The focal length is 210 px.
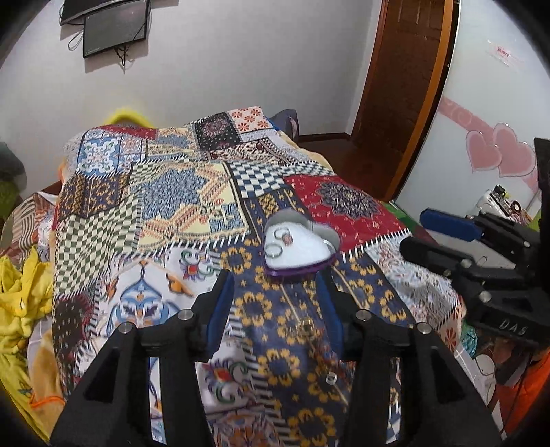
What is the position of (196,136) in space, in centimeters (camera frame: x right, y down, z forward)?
(-28.1, -30.1, 66.7)

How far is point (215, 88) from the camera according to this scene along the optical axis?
116.6 cm

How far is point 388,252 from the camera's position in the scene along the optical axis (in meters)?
0.267

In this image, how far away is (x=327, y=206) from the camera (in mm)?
339

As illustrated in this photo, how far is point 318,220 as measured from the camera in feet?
1.049

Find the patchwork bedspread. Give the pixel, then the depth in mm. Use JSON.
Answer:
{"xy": [165, 206], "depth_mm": 311}

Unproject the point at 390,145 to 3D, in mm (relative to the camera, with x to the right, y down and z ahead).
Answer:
(1031, -680, 1613)

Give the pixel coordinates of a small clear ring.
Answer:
(331, 378)

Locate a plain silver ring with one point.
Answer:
[274, 250]

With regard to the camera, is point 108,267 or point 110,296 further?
point 108,267

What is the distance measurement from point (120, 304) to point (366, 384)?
0.227 m

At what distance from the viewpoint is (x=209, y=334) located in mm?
70

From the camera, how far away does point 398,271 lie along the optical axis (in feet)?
0.799

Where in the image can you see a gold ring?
(305, 325)

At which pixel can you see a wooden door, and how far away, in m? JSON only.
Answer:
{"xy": [406, 86], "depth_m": 1.244}

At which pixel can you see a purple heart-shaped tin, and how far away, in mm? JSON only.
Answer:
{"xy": [311, 266], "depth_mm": 231}

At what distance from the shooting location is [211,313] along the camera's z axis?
0.079 m

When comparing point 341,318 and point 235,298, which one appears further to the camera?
point 235,298

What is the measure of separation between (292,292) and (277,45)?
1.599 meters

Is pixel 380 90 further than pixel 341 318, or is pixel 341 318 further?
pixel 380 90

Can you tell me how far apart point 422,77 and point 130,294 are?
2.002m

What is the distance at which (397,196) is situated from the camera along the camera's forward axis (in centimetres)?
119.7

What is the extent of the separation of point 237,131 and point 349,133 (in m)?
1.803
